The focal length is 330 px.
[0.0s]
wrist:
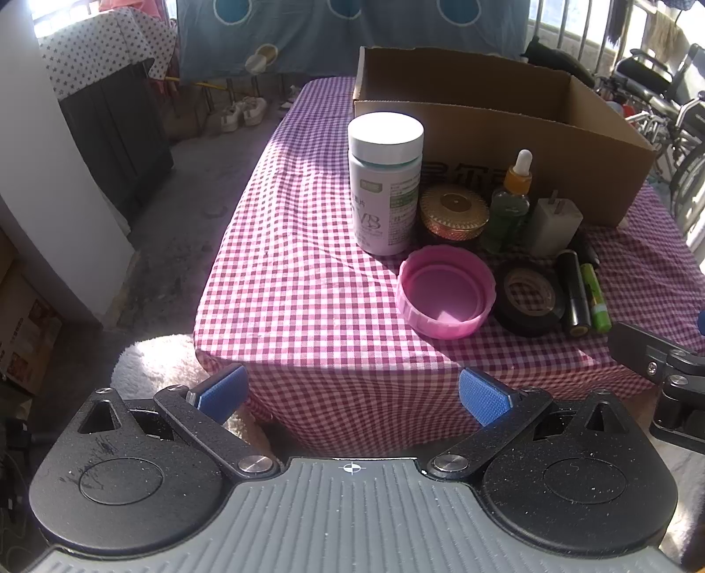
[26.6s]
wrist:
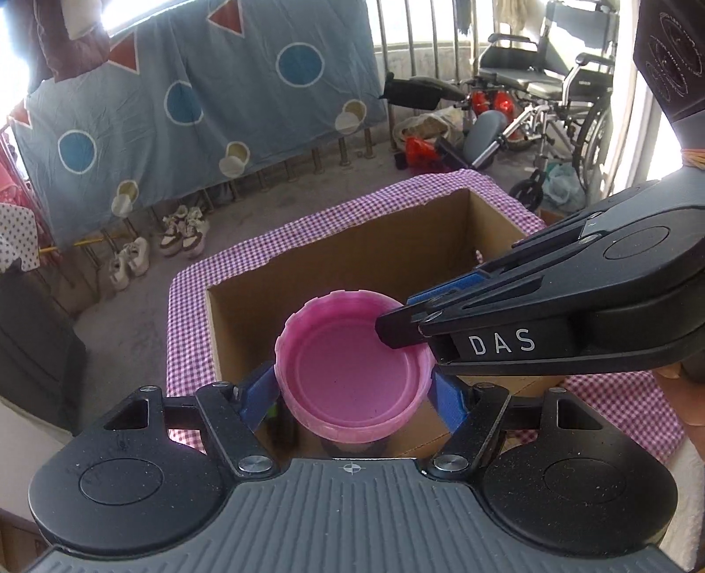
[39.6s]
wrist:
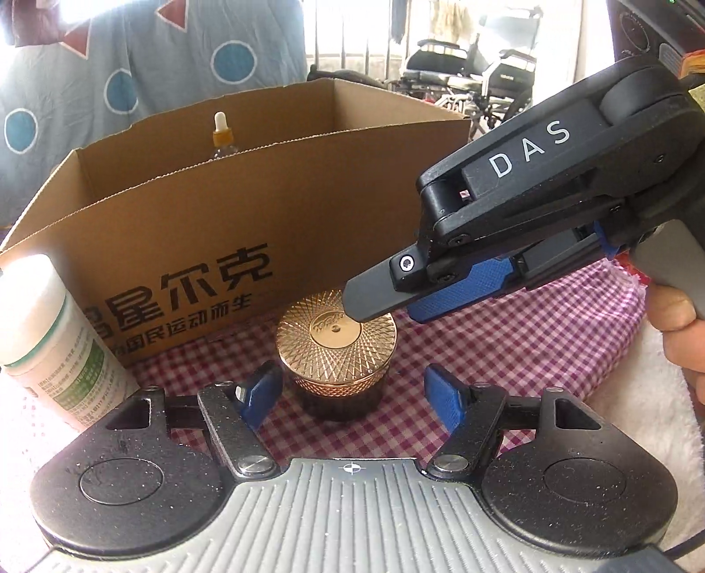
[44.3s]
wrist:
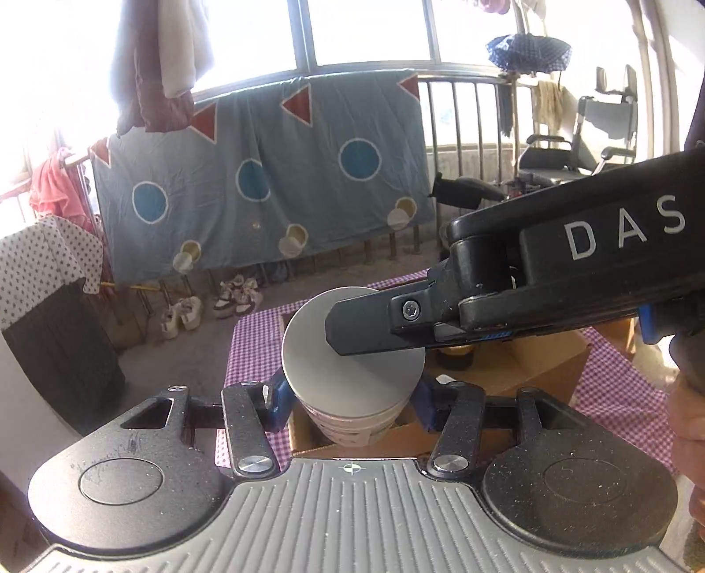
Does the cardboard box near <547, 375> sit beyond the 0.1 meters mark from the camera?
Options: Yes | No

Yes

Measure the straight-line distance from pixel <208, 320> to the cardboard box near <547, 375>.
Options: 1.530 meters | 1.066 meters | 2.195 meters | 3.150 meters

1.530 meters

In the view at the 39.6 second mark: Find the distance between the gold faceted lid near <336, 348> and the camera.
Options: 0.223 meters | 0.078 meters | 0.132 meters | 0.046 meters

0.132 meters

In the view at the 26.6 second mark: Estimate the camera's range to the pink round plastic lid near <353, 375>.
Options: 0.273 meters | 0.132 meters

0.132 meters

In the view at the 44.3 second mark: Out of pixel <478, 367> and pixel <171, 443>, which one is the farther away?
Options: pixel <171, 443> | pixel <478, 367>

pixel <478, 367>

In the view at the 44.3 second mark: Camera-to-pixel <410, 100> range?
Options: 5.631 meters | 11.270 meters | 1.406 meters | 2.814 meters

1.406 meters

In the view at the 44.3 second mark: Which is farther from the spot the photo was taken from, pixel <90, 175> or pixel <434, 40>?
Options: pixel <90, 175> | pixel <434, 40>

pixel <434, 40>

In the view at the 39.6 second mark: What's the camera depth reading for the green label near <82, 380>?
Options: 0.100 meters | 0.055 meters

0.100 meters

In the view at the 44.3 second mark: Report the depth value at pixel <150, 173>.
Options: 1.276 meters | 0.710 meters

1.276 meters

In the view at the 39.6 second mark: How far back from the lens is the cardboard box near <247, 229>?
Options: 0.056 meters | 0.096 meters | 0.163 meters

0.163 meters

